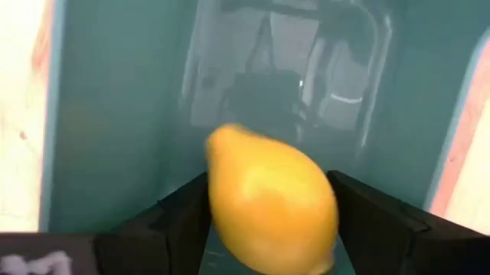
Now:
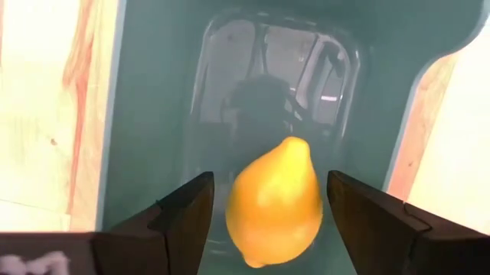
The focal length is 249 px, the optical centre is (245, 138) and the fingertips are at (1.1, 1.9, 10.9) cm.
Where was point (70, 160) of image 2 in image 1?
[40, 158]
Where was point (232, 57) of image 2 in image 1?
[231, 43]
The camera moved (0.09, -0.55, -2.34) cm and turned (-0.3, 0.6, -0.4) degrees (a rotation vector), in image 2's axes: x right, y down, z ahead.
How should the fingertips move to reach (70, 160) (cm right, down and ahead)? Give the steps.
Match in image 1: (40, 158)
Lens distortion: small
Without the rotation = (40, 158) rotated by (0.3, -0.6, 0.4) degrees = (36, 155)
Shift in x = 36 - 70 = -34 px
Pixels from centre = 36 - 245 = -209 px
Depth = (focal length * move right - pixels from centre * move ahead) / shift = (249 * 0.09 - (-209) * (-2.34)) / (-34) = (22.41 - 489.06) / (-34) = -466.65 / (-34) = 13.7 cm
Right of the camera = (x - centre x) * depth / focal length = (70 - 245) * 13.7 / 249 = -9.6 cm
Down from the camera = (y - centre y) * depth / focal length = (160 - 138) * 13.7 / 249 = 1.2 cm
Offset = (right, down, depth) - fingertips = (-9.6, 1.2, 13.7) - (1.1, 1.9, 10.9) = (-10.7, -0.7, 2.8) cm
If I closed now, would that point be between the fingertips? no
